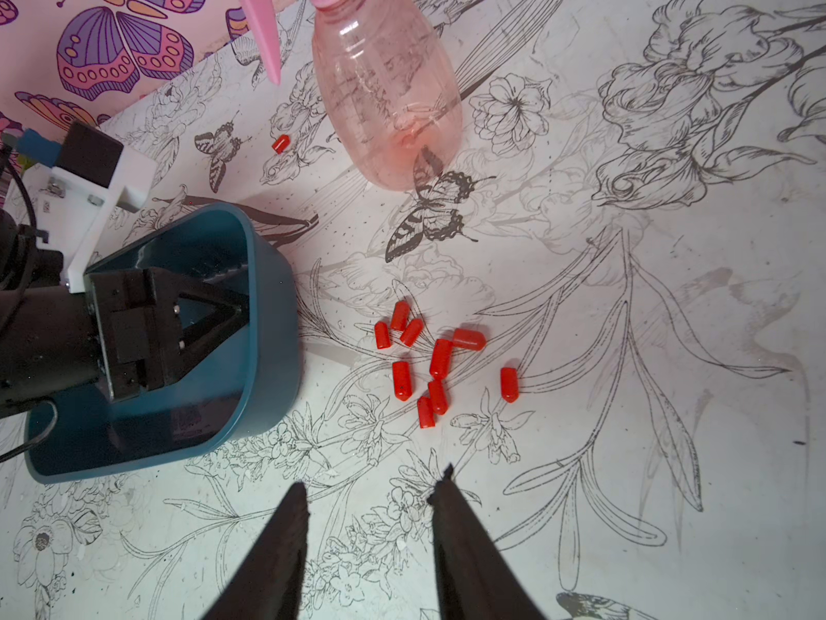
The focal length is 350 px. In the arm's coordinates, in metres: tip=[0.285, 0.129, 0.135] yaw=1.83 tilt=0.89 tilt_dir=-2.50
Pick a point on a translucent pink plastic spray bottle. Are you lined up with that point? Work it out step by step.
Translucent pink plastic spray bottle: at (385, 107)
Where the gripper would land if lowered straight down: (463, 468)
Error right in the picture ≈ -0.013 m
Error up in the picture ≈ 0.184 m
Picture right, in the arm's axes = (cos(yaw), sin(yaw)) = (cos(1.83), sin(1.83)) = (-0.256, 0.967)
Picture up, in the arm's axes = (-sin(yaw), cos(yaw)) = (-0.967, -0.256)
Move = error right × picture right + error up × picture up = -0.013 × (-0.256, 0.967) + 0.184 × (-0.967, -0.256) = (-0.175, -0.060) m
Goal = tip + move = (0.285, 0.129) + (-0.175, -0.060) = (0.110, 0.069) m
Length of the move = √((-0.175)² + (-0.060)²) = 0.185 m
Lined up (within 0.02 m)? 0.185 ≥ 0.02, so no
